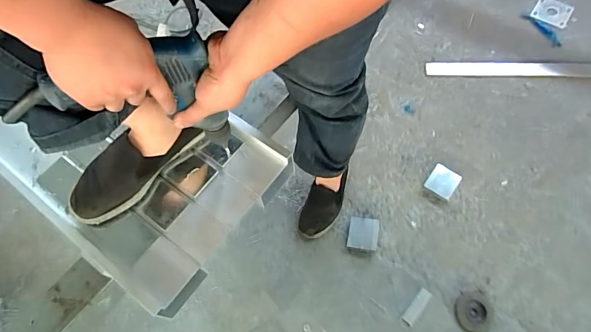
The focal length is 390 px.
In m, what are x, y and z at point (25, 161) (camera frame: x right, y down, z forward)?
(-0.482, -0.009, 0.701)

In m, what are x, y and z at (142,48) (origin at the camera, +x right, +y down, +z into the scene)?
(-0.155, -0.119, 0.398)

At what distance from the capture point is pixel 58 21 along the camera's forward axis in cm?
33.3

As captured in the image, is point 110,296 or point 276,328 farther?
point 276,328

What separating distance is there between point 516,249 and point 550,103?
21.59 inches

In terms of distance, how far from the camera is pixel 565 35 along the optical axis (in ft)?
4.724

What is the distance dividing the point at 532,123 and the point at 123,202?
49.41 inches

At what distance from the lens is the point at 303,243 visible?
1.144 meters

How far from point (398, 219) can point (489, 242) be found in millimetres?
257

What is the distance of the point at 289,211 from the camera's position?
1195 millimetres

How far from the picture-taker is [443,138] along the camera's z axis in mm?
1280

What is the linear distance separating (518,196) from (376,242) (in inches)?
17.97

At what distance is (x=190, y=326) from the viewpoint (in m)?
1.065

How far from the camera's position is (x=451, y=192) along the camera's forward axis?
115.8 centimetres

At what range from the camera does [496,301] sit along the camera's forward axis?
1045 millimetres

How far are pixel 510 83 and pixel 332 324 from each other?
39.82 inches

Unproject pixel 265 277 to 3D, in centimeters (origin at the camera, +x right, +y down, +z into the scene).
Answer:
(-8.3, 31.6, 110.9)

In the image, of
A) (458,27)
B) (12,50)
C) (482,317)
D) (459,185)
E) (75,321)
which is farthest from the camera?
(458,27)

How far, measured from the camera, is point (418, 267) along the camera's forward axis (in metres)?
1.108

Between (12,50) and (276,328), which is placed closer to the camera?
(12,50)

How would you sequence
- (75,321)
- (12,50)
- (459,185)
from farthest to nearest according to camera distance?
(459,185) > (75,321) > (12,50)

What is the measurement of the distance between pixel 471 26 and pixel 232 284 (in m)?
1.258

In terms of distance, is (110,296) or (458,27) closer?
(110,296)
